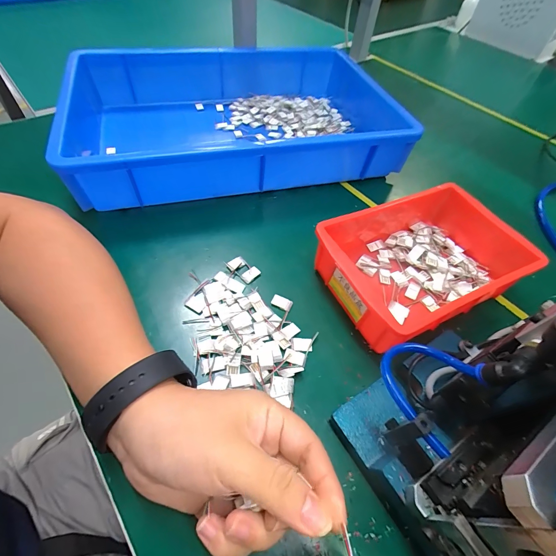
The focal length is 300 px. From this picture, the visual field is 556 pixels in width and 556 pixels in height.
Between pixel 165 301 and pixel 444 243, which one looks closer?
pixel 165 301

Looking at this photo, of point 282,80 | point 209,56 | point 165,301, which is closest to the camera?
point 165,301

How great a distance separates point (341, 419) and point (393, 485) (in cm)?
5.3

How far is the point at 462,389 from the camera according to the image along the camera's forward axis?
0.629 ft

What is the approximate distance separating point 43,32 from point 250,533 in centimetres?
77.2

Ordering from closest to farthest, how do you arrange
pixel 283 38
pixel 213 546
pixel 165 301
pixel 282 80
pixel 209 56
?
pixel 213 546, pixel 165 301, pixel 209 56, pixel 282 80, pixel 283 38

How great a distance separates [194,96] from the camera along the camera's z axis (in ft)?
1.534

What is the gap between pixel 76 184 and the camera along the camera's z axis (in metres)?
0.300

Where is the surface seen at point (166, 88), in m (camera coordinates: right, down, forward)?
(-0.162, -0.276, 0.440)

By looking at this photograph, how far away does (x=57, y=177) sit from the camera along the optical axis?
415mm

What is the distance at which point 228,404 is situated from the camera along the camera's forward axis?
0.631ft

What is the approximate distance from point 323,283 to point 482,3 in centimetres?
88.4

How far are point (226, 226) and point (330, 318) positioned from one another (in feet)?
0.536

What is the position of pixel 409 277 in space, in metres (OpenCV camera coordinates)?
(0.144, 0.000, 0.331)

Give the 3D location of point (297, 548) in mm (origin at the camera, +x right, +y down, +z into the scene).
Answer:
(13, 179, 201)

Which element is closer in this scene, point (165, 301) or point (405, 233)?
point (165, 301)

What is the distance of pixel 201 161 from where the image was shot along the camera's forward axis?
318 mm

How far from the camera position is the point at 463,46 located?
2.639 feet

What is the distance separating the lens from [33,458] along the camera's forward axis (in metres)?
0.359

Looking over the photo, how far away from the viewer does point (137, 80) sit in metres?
0.428

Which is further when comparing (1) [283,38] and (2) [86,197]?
(1) [283,38]

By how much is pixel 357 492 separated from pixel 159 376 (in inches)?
6.52

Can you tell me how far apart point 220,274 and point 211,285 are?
1.6cm
